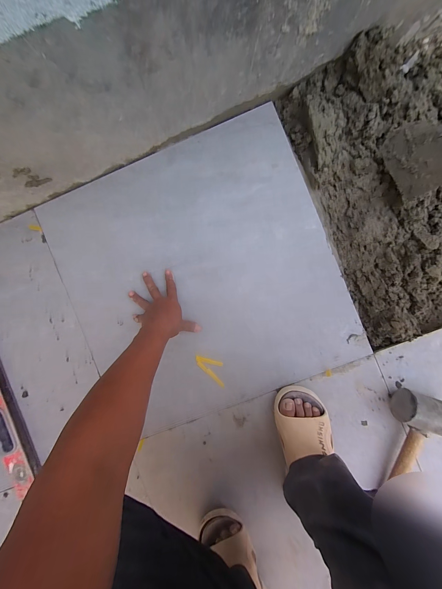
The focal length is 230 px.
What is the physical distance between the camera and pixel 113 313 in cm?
52.8

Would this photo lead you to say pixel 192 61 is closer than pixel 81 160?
Yes

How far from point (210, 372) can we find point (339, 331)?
0.983 ft

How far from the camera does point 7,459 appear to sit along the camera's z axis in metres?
0.507

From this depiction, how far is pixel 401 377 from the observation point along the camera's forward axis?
1.621ft

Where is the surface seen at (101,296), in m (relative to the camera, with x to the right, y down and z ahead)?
(-0.280, 0.006, 0.530)

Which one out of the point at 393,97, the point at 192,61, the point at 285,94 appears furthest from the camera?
the point at 285,94

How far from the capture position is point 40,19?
25.6 centimetres

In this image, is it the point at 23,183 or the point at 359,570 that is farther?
the point at 23,183

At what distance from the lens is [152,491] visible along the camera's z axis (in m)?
0.526

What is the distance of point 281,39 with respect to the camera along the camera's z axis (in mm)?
380

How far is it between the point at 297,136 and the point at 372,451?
2.327 ft

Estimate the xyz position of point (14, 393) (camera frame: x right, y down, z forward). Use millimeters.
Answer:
(-478, 230, 525)

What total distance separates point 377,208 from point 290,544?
0.771 meters

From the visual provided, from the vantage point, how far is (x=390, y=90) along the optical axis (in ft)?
1.433

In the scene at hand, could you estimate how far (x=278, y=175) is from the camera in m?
0.502

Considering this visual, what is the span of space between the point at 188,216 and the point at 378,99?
44.4 cm

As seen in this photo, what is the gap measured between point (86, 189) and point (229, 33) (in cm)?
41.0

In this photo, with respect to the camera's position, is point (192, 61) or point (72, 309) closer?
point (192, 61)

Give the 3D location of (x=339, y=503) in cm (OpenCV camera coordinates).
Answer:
(15.0, 26.5, 28.9)

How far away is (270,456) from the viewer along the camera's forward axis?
517mm

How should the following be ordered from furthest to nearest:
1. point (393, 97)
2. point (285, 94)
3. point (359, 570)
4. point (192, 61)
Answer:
1. point (285, 94)
2. point (393, 97)
3. point (192, 61)
4. point (359, 570)

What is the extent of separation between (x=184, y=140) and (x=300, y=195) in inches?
11.26
